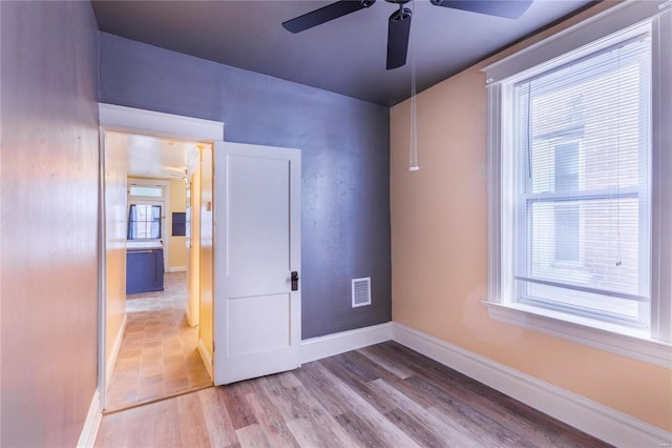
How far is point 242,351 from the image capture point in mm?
2721

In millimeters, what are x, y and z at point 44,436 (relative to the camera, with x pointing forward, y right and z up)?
(1170, -1103, -805)

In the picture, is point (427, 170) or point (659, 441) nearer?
point (659, 441)

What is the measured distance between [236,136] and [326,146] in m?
0.94

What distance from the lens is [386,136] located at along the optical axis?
3.73m

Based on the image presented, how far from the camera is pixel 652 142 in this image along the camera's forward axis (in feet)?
5.81

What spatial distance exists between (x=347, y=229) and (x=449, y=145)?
135 cm

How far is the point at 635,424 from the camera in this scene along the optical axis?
1816 millimetres

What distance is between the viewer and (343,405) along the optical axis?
236 cm

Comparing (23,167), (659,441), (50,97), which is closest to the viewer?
(23,167)

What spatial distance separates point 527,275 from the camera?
96.9 inches

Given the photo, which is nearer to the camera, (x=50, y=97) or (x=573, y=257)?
(x=50, y=97)

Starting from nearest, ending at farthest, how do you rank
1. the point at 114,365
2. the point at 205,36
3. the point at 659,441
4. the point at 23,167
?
1. the point at 23,167
2. the point at 659,441
3. the point at 205,36
4. the point at 114,365

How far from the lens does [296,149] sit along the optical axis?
300 centimetres

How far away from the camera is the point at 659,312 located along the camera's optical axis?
1.74 m

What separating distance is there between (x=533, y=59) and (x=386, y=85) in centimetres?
130

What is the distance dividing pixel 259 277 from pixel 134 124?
5.14ft

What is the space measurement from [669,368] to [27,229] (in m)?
3.04

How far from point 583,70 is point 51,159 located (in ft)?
10.1

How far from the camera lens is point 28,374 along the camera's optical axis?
104 centimetres

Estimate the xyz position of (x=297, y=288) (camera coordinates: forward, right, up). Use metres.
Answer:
(2.96, -0.37, -0.62)

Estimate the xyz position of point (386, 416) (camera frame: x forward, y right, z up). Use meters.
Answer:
(2.22, 0.37, -1.38)

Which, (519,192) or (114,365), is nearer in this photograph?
(519,192)
